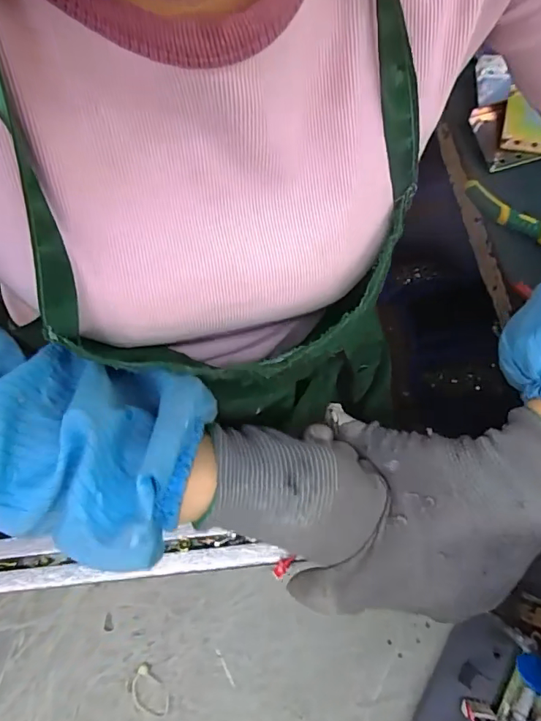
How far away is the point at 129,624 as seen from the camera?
35.4 cm

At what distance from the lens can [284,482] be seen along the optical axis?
228 mm

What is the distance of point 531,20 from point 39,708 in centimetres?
49.3

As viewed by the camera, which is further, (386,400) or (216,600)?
(386,400)

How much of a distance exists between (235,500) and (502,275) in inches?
13.31

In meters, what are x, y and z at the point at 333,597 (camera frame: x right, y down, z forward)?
(0.032, 0.121, 0.244)

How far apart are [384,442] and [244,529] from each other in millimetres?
98

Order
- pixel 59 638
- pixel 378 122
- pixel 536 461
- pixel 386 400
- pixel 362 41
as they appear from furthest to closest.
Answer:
pixel 386 400 → pixel 59 638 → pixel 536 461 → pixel 378 122 → pixel 362 41

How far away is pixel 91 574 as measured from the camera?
1.209ft

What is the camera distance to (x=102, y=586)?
36.6 centimetres

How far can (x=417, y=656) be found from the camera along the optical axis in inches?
13.29

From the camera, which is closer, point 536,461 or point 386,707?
point 536,461

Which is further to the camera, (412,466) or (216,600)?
(216,600)

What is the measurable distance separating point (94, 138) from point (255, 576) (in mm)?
314

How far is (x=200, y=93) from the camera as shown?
181 mm

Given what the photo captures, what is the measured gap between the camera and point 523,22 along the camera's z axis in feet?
0.705

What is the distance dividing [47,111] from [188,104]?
0.164ft

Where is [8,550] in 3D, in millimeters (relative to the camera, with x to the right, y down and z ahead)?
(-207, 150, 376)

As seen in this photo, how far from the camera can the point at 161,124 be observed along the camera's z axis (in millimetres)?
184

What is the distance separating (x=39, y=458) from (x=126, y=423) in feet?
0.140

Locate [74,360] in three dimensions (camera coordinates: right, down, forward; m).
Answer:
(-0.108, 0.000, 0.262)

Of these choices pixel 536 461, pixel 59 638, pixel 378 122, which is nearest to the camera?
pixel 378 122

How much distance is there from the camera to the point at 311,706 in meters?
0.327
